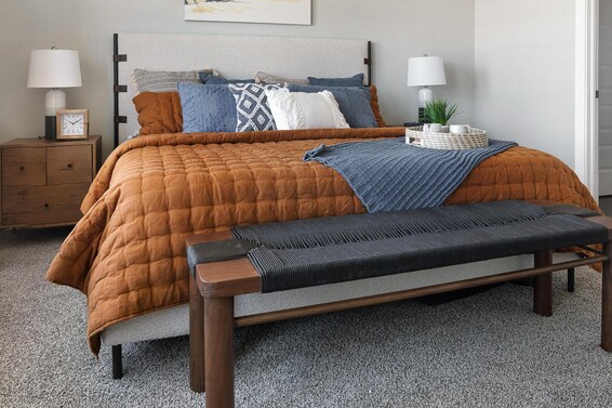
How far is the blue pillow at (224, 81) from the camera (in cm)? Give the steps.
Opposite edges: (199, 74), (255, 81)
Actual size ≈ 39.3 cm
Apparent size = √((255 - 199)² + (81 - 74)²) = 56 px
Focal length ≈ 530 px
Depth = focal length · actual size / apparent size = 530 · 39.3 / 56 = 371.9 cm
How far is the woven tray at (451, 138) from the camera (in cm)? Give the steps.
Opposite edges: (404, 139), (488, 137)
Actual size ≈ 38.9 cm
Apparent size = √((488 - 404)² + (139 - 137)²) = 84 px
Depth = focal length · actual size / apparent size = 530 · 38.9 / 84 = 245.4 cm
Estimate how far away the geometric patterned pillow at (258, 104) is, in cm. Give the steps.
Opposite edges: (228, 88), (287, 88)
Actual size ≈ 36.1 cm
Apparent size = 287 - 228 = 59 px
Depth = focal length · actual size / apparent size = 530 · 36.1 / 59 = 324.3 cm
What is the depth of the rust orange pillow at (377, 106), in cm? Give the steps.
Opposite edges: (370, 85), (381, 127)
Actual size ≈ 32.6 cm
Apparent size = √((381 - 370)² + (127 - 85)²) = 43 px
Depth = focal length · actual size / apparent size = 530 · 32.6 / 43 = 401.8 cm
